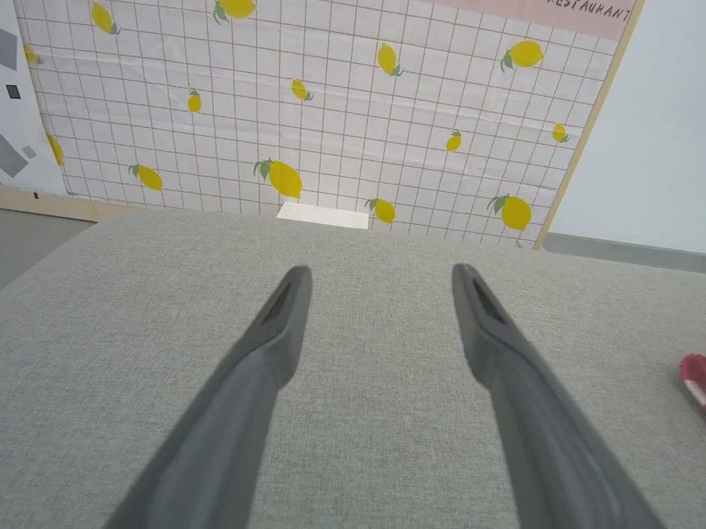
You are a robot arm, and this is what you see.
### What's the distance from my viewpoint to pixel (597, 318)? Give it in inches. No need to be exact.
Pixel (597, 318) sits about 12 in away.

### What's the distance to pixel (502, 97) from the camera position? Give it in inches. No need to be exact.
It's about 30 in away.

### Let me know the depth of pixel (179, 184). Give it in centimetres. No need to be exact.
Estimated at 91 cm.

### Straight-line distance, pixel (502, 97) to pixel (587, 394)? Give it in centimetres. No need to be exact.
About 70 cm.

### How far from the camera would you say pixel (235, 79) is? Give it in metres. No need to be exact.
0.76 m from the camera.

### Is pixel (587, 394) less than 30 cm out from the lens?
Yes.

